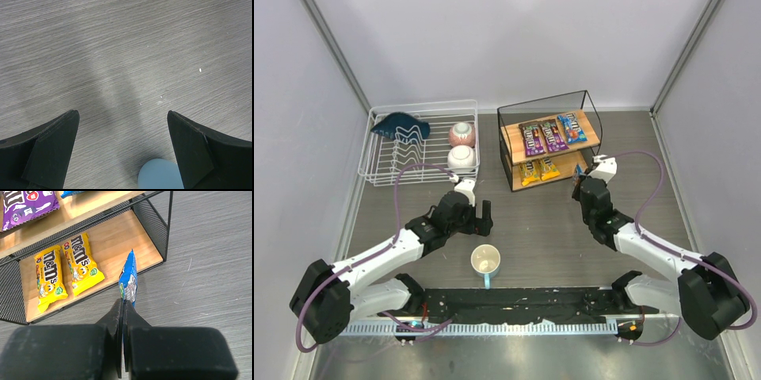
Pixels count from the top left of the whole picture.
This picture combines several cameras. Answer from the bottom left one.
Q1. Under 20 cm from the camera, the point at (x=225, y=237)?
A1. no

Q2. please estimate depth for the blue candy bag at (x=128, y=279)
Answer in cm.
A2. 15.6 cm

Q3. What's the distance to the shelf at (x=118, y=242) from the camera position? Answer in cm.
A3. 31.9 cm

